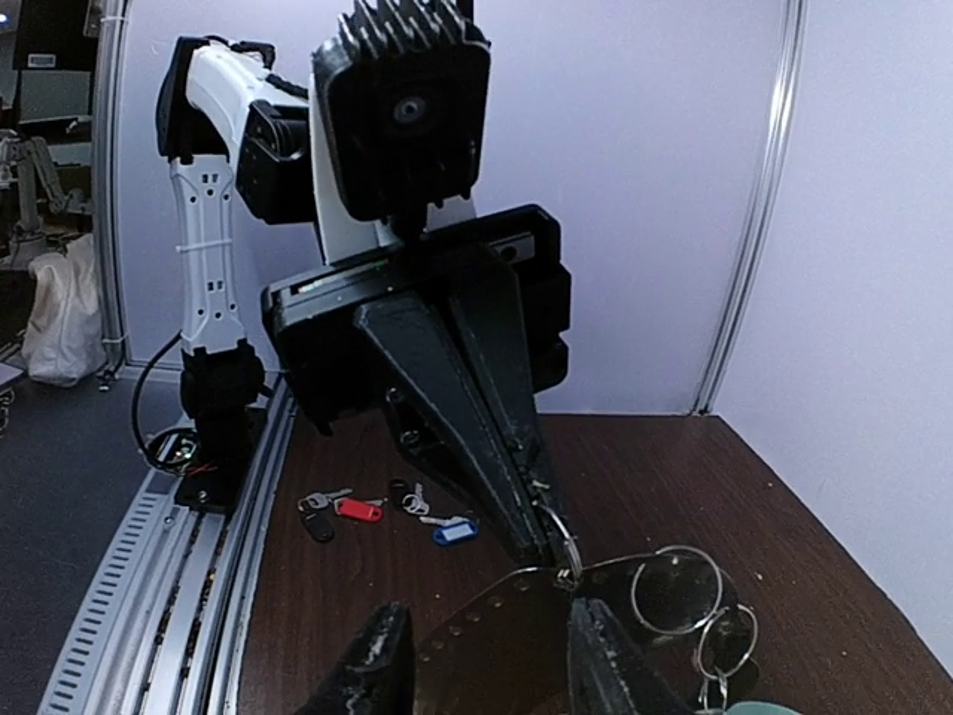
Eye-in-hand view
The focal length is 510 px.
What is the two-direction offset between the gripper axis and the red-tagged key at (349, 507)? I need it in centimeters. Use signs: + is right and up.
[-14.2, -25.9]
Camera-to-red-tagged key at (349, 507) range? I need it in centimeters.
50.2
